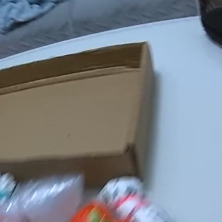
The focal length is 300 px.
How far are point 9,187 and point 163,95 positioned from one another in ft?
0.73

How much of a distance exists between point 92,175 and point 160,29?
0.40 m

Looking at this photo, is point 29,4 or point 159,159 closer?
point 159,159

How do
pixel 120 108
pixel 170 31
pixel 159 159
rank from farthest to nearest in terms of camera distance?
pixel 170 31, pixel 120 108, pixel 159 159

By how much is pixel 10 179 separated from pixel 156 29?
0.43 m

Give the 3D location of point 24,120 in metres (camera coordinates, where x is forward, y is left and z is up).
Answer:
(0.408, 0.122, -0.011)

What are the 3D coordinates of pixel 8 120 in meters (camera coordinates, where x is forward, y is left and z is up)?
(0.422, 0.152, -0.012)

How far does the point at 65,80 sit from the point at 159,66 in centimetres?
15.2

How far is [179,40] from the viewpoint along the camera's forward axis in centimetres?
51.6

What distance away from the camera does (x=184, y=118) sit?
33.3cm

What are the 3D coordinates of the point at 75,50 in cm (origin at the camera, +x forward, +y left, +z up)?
(59.9, 7.1, 12.6)

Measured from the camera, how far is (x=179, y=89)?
0.39 metres

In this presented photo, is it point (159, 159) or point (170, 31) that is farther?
point (170, 31)

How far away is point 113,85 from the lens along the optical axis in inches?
16.61

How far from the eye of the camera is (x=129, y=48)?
45.5cm

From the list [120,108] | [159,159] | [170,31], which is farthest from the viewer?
[170,31]

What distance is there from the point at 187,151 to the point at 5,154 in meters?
0.22

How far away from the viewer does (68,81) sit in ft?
1.55

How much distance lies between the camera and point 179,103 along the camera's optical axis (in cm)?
36.0

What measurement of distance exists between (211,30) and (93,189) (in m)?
0.36

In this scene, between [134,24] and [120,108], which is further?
[134,24]

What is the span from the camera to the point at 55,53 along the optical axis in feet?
2.05

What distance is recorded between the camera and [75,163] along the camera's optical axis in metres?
0.26
